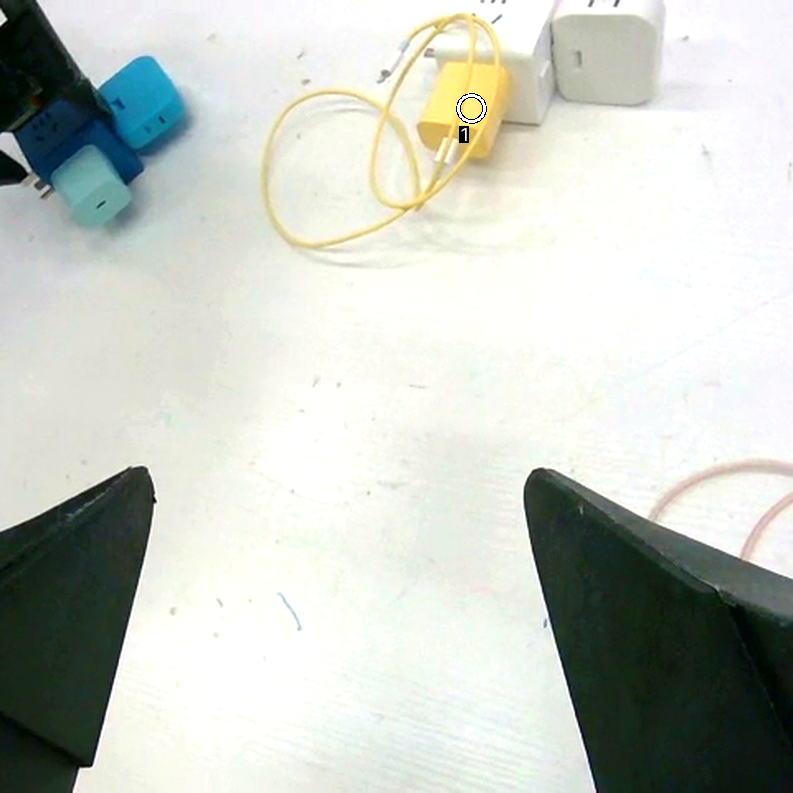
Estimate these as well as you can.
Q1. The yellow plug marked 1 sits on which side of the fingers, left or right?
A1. right

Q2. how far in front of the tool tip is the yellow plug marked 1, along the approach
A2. 10.8 in

